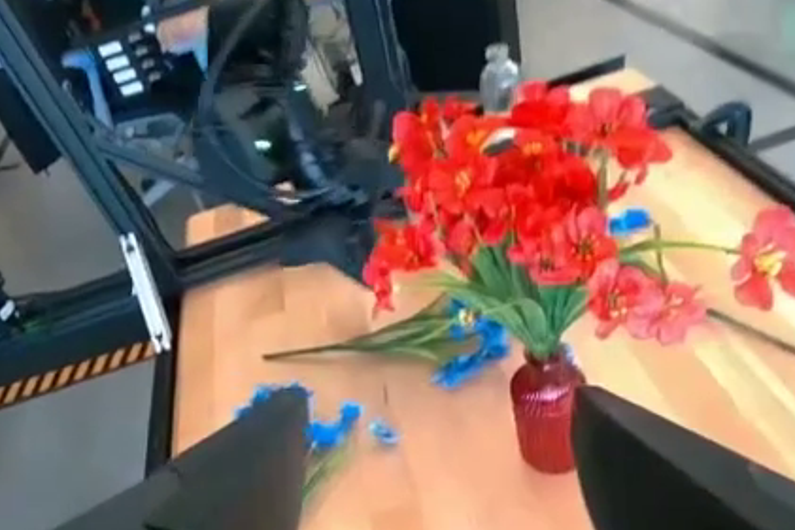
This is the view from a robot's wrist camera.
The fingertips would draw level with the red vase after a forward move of 31.3cm.
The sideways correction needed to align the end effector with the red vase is 10.9cm to the right.
